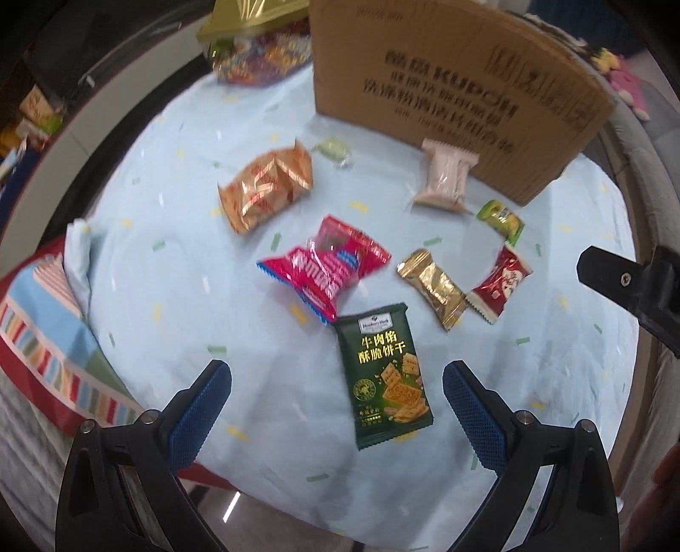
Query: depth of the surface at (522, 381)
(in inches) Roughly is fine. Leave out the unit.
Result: 6
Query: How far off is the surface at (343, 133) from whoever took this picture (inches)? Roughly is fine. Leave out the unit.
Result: 9
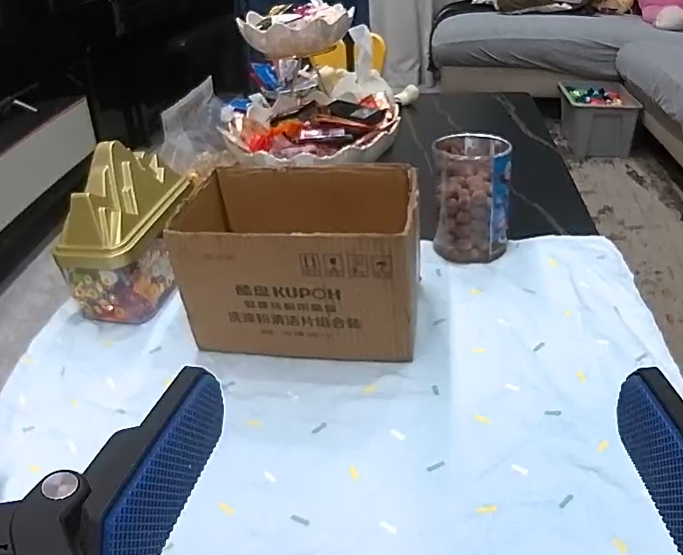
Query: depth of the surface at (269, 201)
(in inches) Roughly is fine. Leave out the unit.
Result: 25
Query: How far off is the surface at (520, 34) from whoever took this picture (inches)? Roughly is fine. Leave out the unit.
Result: 74
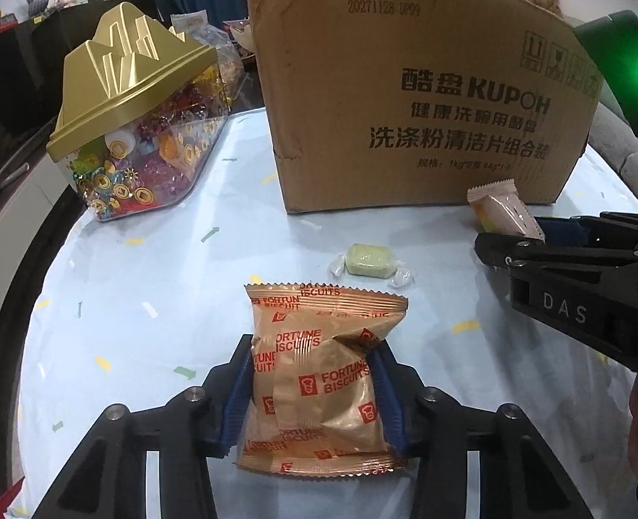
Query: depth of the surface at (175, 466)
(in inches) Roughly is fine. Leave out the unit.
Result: 2
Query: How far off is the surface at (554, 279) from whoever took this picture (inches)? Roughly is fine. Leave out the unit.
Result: 3
